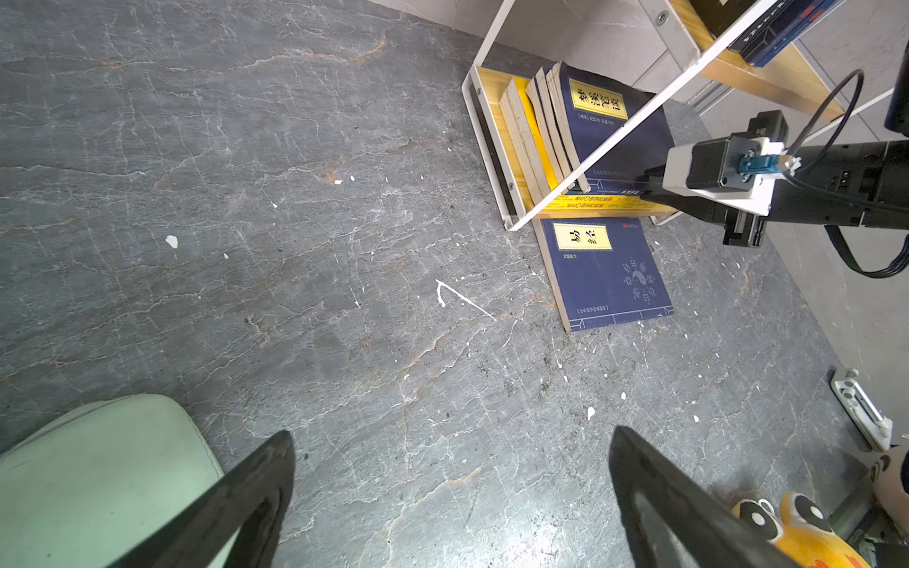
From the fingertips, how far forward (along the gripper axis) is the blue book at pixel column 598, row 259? Approx. 29.3 centimetres.
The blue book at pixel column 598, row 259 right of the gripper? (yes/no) Yes.
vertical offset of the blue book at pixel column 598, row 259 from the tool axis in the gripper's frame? 7.8 centimetres down.
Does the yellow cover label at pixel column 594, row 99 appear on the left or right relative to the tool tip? Right.
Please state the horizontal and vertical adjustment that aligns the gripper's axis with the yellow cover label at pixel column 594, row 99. 15.6 centimetres right, 8.7 centimetres up.
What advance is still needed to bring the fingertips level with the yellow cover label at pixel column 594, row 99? Approx. 32.0 centimetres.
